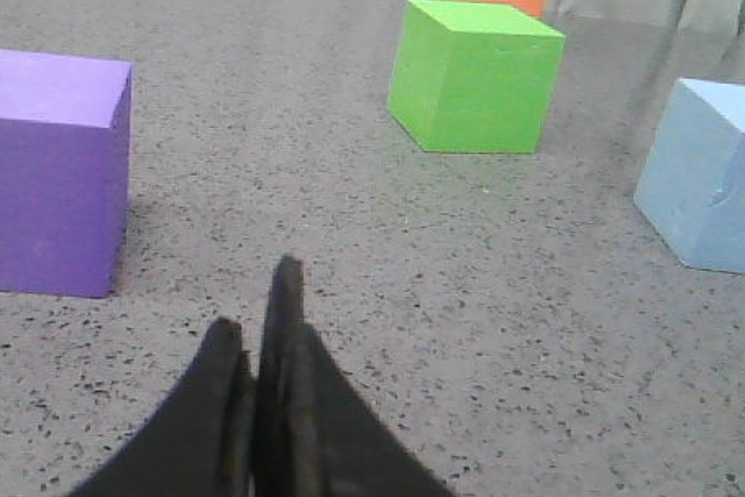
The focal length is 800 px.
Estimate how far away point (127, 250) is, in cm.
28.6
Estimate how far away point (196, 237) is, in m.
0.30
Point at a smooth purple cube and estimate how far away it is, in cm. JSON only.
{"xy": [15, 168], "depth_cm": 23.5}
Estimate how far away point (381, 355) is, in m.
0.25
